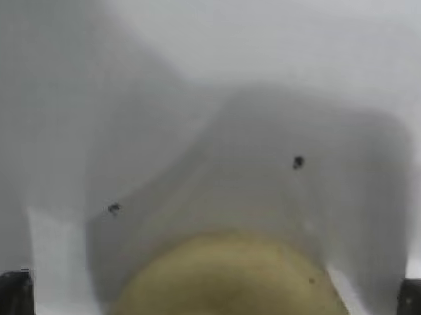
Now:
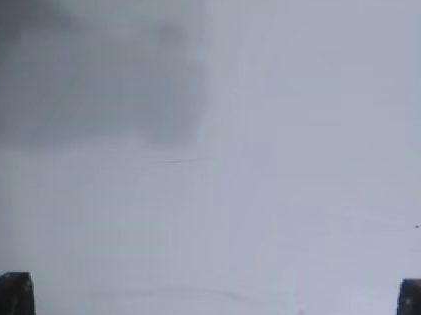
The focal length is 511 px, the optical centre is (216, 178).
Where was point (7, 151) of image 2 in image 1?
out of view
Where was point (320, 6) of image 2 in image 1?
out of view
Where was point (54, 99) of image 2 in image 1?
out of view
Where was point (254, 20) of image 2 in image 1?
out of view
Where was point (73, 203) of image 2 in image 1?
out of view
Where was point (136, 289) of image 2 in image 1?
out of view
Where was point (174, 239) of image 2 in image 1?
out of view
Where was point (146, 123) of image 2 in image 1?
out of view
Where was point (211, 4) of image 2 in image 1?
out of view
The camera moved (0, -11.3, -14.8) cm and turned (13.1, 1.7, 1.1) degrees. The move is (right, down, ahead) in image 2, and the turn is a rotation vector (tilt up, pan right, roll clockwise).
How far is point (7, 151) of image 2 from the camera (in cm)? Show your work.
Match in image 1: out of view, so can't triangulate
Depth: about 27.2 cm
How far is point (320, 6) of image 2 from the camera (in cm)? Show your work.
Match in image 1: out of view, so can't triangulate
Depth: about 27.7 cm
